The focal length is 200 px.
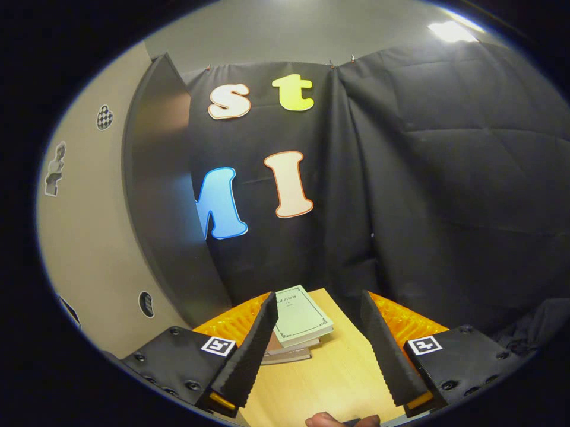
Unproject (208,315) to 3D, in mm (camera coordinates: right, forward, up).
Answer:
(-203, 382, -278)

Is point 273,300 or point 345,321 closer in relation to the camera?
point 273,300

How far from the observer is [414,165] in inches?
22.39

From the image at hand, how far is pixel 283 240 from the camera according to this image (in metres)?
0.821

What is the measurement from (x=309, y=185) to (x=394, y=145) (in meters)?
0.418

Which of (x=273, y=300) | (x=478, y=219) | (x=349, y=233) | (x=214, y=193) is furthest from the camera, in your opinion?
(x=349, y=233)

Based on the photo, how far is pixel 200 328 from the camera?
3.39 inches

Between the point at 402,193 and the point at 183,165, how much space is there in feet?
2.516

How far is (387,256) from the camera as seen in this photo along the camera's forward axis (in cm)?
72.3

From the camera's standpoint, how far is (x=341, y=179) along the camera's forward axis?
0.800 metres

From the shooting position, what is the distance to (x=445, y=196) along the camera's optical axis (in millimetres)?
483

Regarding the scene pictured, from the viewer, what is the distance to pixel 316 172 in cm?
82.8

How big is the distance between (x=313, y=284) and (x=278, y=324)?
44.6cm

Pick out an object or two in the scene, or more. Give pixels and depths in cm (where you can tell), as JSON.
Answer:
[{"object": "pale green booklet", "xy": [298, 315], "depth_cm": 51.3}, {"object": "light wooden table", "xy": [323, 380]}]

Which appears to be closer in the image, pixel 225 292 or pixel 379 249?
pixel 225 292

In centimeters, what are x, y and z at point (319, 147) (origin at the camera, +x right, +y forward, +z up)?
(14.6, 81.3, 34.2)

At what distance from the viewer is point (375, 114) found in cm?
65.9

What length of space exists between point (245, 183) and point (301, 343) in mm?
675
